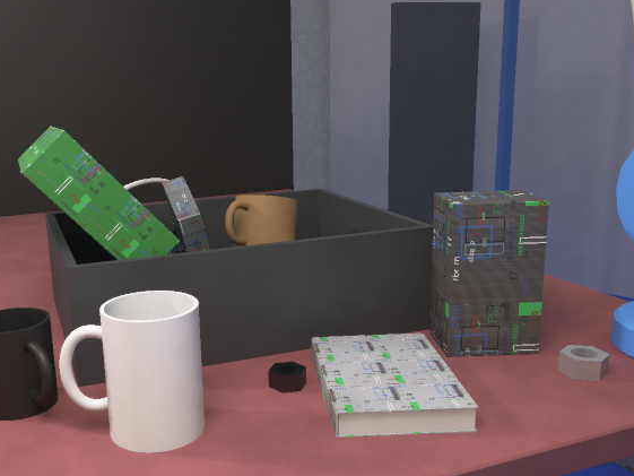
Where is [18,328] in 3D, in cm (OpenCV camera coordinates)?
(-28.4, 8.6, 65.6)

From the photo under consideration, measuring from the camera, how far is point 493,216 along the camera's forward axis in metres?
0.72

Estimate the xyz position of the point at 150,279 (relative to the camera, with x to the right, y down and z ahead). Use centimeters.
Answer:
(-16.2, 4.1, 68.3)

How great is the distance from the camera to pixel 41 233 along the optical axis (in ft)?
4.40

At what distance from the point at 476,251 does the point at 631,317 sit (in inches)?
7.18

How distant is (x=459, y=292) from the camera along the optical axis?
29.07 inches

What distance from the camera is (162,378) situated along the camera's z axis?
547mm

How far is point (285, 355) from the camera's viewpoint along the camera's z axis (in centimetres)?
75.5

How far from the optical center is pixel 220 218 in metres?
1.01

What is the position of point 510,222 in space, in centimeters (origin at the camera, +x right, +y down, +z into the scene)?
(18.9, -1.5, 72.7)

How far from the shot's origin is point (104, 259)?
948 mm

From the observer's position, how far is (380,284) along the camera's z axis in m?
0.79

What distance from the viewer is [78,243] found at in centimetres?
92.9
